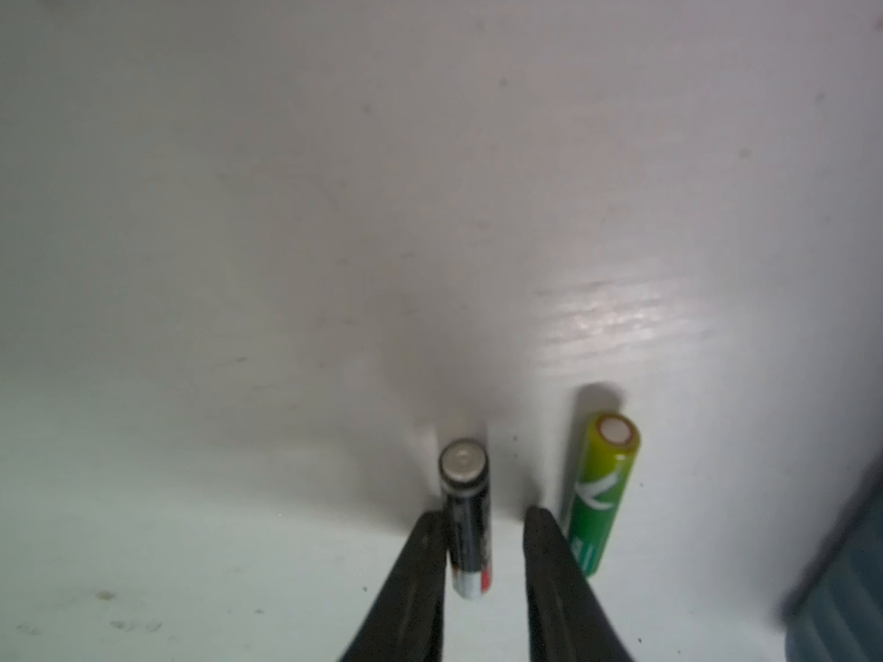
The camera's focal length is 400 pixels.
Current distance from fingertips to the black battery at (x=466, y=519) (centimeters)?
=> 1.9 cm.
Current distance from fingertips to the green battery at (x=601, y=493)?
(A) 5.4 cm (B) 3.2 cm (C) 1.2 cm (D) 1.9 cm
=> B
